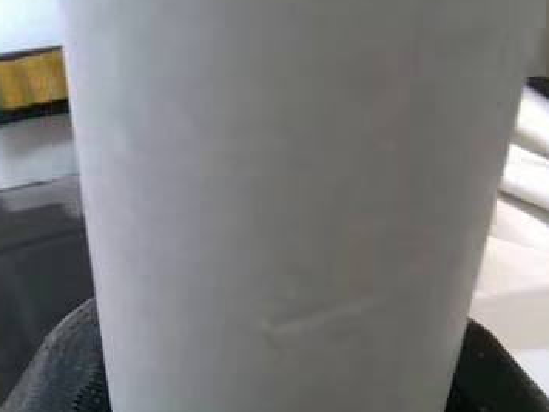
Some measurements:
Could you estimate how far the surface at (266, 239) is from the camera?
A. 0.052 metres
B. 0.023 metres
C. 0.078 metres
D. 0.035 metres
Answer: A
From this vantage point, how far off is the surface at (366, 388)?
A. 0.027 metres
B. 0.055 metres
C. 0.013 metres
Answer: B
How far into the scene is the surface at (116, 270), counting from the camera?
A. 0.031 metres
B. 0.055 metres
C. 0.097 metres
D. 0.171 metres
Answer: B
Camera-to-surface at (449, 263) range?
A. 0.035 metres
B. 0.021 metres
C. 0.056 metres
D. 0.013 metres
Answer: C
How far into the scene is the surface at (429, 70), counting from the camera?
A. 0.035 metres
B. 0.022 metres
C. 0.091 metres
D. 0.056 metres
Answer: D
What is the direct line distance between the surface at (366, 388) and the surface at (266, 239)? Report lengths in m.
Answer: 0.016 metres
